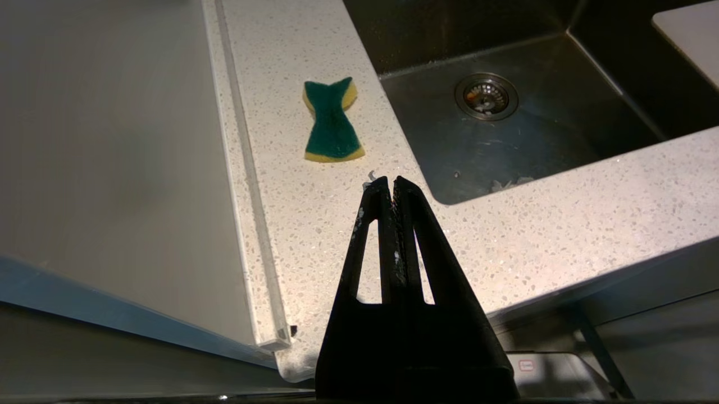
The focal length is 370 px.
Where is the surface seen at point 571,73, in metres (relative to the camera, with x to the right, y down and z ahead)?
(0.396, -0.250, 0.685)

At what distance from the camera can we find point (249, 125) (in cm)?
36.8

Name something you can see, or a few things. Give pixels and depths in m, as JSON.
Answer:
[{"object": "green-and-yellow sponge", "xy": [331, 120], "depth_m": 0.364}]

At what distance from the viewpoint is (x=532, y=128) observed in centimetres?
63.3

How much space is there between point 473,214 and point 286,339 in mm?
187

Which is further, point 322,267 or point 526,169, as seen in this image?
point 526,169

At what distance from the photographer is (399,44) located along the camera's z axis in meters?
0.65

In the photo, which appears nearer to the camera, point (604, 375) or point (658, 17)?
point (658, 17)

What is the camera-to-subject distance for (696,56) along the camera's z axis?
410 millimetres

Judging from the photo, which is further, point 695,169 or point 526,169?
point 526,169

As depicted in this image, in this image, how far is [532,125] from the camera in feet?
2.09

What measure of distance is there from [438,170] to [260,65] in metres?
0.32

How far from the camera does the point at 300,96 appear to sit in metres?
0.39

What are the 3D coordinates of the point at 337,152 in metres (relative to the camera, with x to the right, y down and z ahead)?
(-0.022, -0.052, 0.352)

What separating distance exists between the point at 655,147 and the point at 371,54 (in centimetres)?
45.3

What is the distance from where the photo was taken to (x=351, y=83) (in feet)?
1.28

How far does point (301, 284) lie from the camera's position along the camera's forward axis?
0.984 feet

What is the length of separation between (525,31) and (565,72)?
0.359ft
